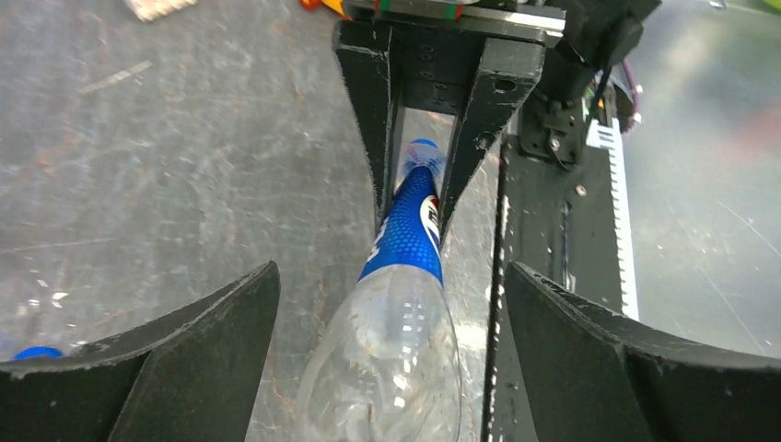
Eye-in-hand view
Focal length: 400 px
If the picture were flipped upside down, would the blue label near (408,237) be below the bottle near (380,381)? Format: JSON
Answer: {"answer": "yes"}
Consider two claims. First: the bottle near (380,381) is farther from the lens than the blue label near (408,237). Second: the blue label near (408,237) is farther from the lens than the bottle near (380,381). Which one is correct, the second claim or the first claim? Format: JSON
Answer: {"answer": "the second claim"}
